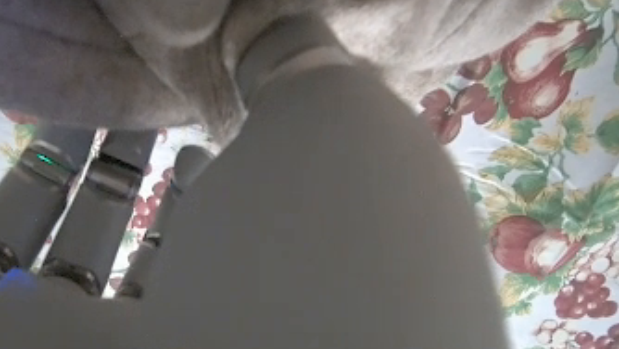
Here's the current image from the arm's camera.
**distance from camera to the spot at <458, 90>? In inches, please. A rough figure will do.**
Roughly 19 inches from the viewpoint.

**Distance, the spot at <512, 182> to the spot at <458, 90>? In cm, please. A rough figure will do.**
The distance is about 11 centimetres.

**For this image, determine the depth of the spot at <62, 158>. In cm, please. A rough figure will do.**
Roughly 10 centimetres from the viewpoint.

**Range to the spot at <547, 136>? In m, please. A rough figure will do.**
It's roughly 0.51 metres from the lens.

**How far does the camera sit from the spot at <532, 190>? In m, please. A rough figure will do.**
I'd estimate 0.51 metres.

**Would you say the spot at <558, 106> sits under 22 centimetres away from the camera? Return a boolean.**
False

